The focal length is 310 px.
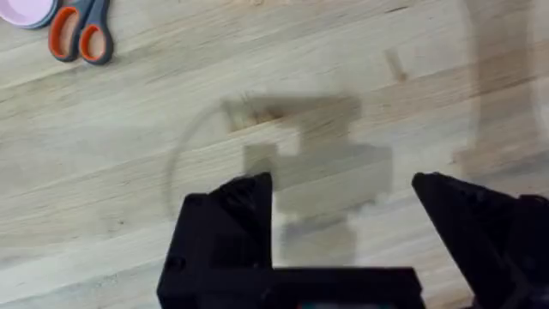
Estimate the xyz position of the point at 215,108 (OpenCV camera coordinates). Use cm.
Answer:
(-7.4, -6.4, 40.9)

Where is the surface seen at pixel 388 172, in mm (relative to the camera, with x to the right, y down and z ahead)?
(153, 20, 413)

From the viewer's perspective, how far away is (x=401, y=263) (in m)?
0.422

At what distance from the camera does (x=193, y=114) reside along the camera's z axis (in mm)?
410

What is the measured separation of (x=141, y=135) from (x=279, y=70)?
0.657ft

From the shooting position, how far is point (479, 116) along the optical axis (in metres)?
0.406

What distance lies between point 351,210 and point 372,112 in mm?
132

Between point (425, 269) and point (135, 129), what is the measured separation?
432 millimetres

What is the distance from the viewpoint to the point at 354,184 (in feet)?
1.359

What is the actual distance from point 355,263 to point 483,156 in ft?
0.718

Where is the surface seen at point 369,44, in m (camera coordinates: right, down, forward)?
(0.124, -0.144, 0.397)

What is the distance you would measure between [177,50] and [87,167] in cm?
19.6

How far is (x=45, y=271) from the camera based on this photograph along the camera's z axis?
0.427 meters

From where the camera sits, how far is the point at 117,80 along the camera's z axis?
407 mm

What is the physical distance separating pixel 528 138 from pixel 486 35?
145mm

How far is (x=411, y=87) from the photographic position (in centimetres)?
40.4

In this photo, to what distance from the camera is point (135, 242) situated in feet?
1.387

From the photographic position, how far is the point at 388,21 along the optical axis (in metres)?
0.393
